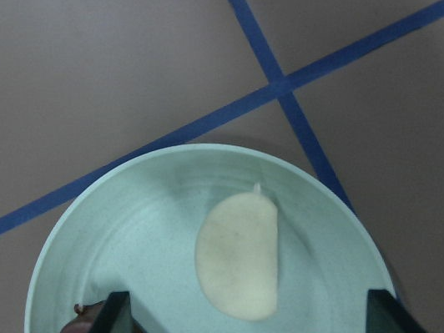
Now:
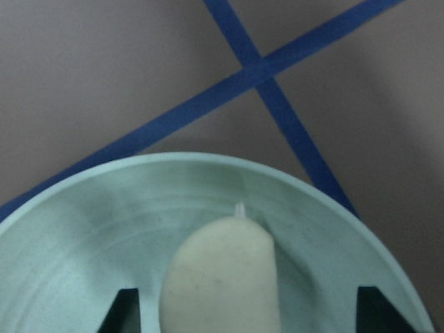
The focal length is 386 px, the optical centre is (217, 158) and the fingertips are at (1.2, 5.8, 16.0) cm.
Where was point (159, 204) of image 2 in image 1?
[200, 181]
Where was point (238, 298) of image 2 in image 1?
[250, 247]
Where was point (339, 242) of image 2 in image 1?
[330, 219]
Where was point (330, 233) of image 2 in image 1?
[324, 211]
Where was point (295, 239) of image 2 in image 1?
[298, 214]
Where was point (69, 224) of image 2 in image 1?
[135, 190]
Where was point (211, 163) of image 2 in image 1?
[238, 154]
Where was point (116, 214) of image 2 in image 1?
[169, 186]
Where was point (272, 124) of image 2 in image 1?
[288, 127]
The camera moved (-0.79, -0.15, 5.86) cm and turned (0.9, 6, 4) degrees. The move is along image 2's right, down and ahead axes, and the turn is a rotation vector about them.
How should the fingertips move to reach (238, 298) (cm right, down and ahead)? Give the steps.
Same point in image 1: (250, 247)
Lens distortion: small
Corrected for the turn = (250, 247) rotated by (-0.9, -6, -4) degrees = (216, 252)
Parallax in y = 252 - 298 = -46 px
Pixels from centre = 252 - 158 = 94 px
Depth = (focal length * move down - pixels from centre * move ahead) / parallax = (386 * (-0.15) - 94 * 5.86) / (-46) = (-57.9 - 550.84) / (-46) = -608.74 / (-46) = 13.2 cm
Right of the camera = (x - centre x) * depth / focal length = (238 - 217) * 13.2 / 386 = 0.7 cm
Down from the camera = (y - centre y) * depth / focal length = (298 - 158) * 13.2 / 386 = 4.8 cm
From the fingertips = (right, down, depth) - fingertips = (0.7, 4.8, 13.2) - (1.2, 5.8, 16.0) = (-0.5, -1.0, -2.8) cm
Between the fingers? maybe
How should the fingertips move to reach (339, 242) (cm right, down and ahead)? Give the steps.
Same point in image 1: (330, 219)
Lens distortion: small
Corrected for the turn = (330, 219) rotated by (-0.9, -6, -4) degrees = (292, 217)
Parallax in x = 292 - 339 = -47 px
Pixels from centre = 292 - 217 = 75 px
Depth = (focal length * move right - pixels from centre * move ahead) / parallax = (386 * (-0.79) - 75 * 5.86) / (-47) = (-304.94 - 439.5) / (-47) = -744.44 / (-47) = 15.8 cm
Right of the camera = (x - centre x) * depth / focal length = (339 - 217) * 15.8 / 386 = 5.0 cm
Down from the camera = (y - centre y) * depth / focal length = (242 - 158) * 15.8 / 386 = 3.4 cm
From the fingertips = (right, down, depth) - fingertips = (5.0, 3.4, 15.8) - (1.2, 5.8, 16.0) = (3.8, -2.4, -0.2) cm
Between the fingers? no
